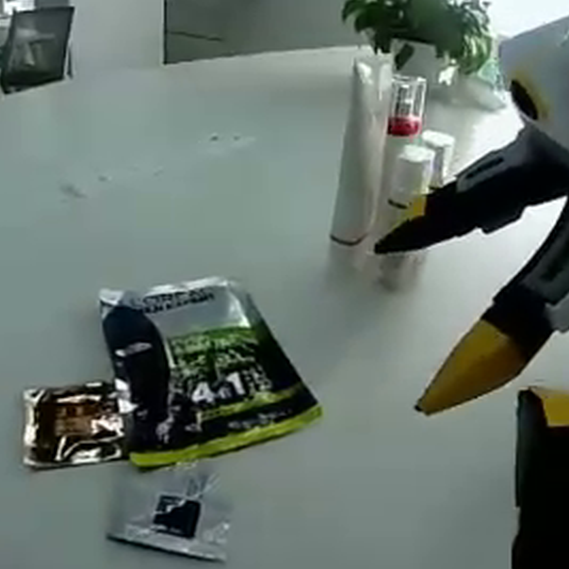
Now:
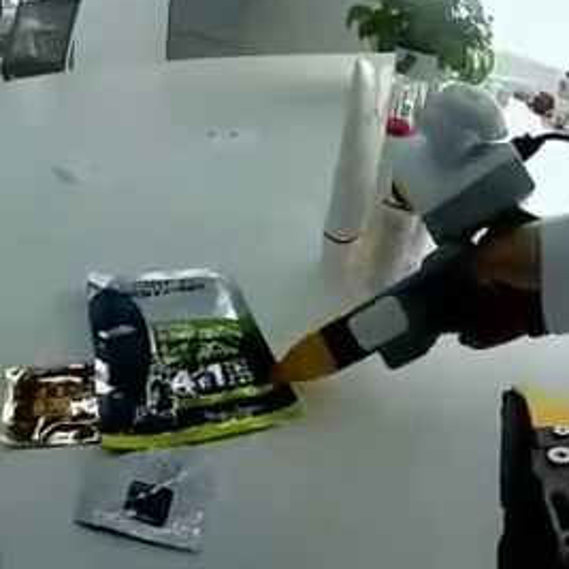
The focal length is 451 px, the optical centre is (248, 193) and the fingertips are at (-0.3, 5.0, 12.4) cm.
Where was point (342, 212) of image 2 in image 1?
[347, 213]
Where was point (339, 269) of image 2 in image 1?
[348, 271]
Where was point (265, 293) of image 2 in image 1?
[275, 298]
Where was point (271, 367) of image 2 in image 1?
[288, 372]
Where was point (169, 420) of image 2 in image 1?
[194, 434]
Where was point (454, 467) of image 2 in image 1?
[469, 468]
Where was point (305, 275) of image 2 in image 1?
[314, 279]
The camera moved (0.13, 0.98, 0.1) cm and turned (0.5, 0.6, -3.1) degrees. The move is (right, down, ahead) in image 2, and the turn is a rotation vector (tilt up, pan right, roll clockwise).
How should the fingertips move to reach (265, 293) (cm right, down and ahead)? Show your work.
In image 1: (275, 298)
Lens distortion: too large to triangulate
Depth by eye ≈ 35.0 cm
Right of the camera = (x - centre x) * depth / focal length = (265 - 248) * 35.0 / 451 = 1.3 cm
Down from the camera = (y - centre y) * depth / focal length = (293 - 193) * 35.0 / 451 = 7.8 cm
Offset = (right, down, depth) - fingertips = (1.3, 7.8, 35.0) - (-0.3, 5.0, 12.4) = (1.6, 2.8, 22.6) cm
Would the fingertips close on that exact spot? no
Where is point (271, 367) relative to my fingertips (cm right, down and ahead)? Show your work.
In image 1: (288, 372)
Lens distortion: too large to triangulate
Depth by eye ≈ 27.8 cm
Right of the camera ≈ 1.5 cm
Down from the camera ≈ 11.3 cm
Offset = (right, down, depth) - fingertips = (1.5, 11.3, 27.8) - (-0.3, 5.0, 12.4) = (1.8, 6.3, 15.4) cm
Would the fingertips close on that exact spot? no
